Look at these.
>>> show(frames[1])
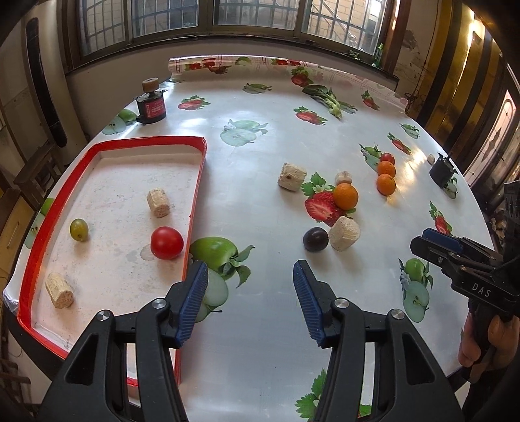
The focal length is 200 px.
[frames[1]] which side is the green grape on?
left

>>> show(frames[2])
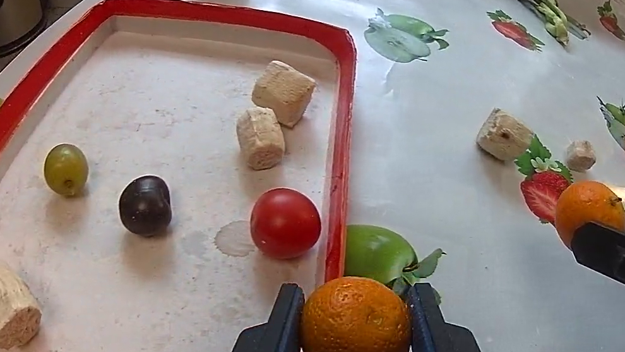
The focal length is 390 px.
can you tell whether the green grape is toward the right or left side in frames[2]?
left

